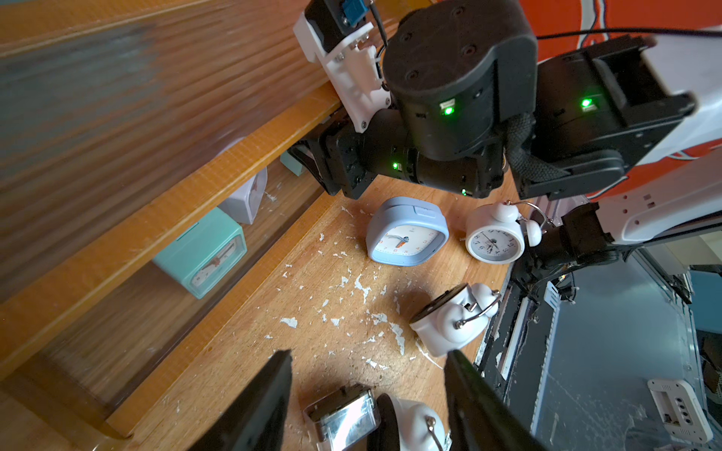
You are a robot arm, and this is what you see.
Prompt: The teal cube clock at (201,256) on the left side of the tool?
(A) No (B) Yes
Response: (B)

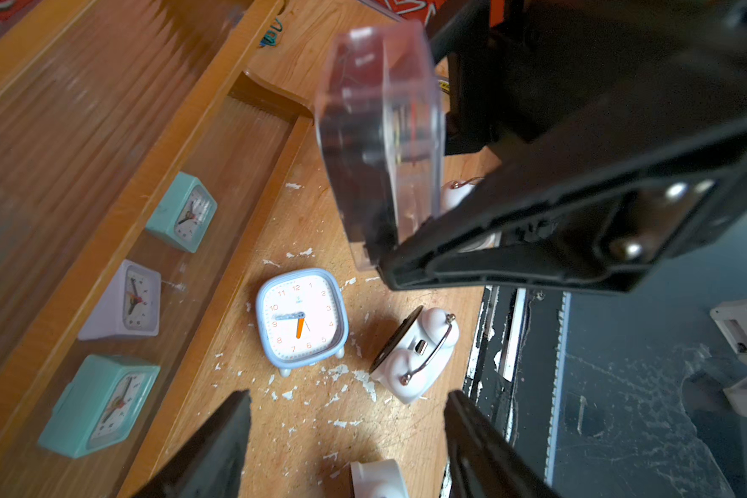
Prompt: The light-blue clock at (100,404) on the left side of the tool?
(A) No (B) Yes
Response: (B)

